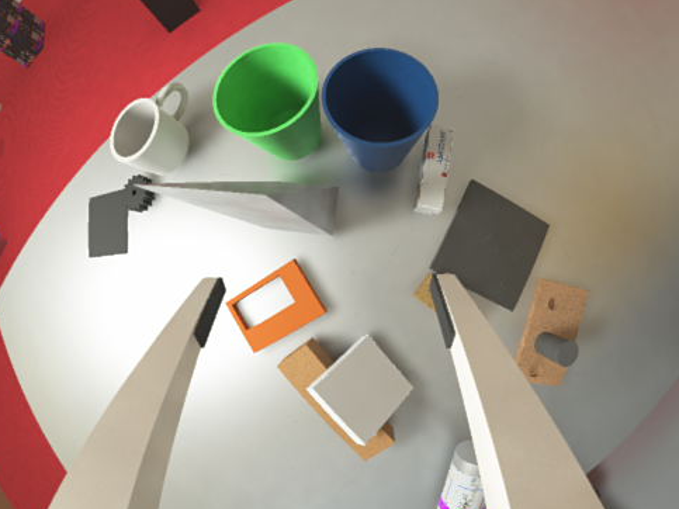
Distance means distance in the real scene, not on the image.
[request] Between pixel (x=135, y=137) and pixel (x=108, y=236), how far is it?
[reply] About 0.137 m.
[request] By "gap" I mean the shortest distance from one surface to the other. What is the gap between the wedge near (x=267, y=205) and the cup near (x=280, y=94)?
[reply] About 0.024 m.
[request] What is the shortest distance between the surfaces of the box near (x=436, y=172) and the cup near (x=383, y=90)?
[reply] About 0.013 m.
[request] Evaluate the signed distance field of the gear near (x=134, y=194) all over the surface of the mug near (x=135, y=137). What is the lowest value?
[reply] About 0.008 m.
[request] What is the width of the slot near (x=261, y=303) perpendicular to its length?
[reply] About 0.031 m.
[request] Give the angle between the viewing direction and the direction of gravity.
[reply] About 6°.
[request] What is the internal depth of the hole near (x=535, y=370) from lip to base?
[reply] About 0.005 m.
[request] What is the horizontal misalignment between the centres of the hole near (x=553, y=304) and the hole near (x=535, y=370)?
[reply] About 0.075 m.
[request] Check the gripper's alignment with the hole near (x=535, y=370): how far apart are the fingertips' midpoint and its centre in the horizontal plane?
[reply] About 0.228 m.
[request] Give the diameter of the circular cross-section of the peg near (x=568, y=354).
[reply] About 0.026 m.
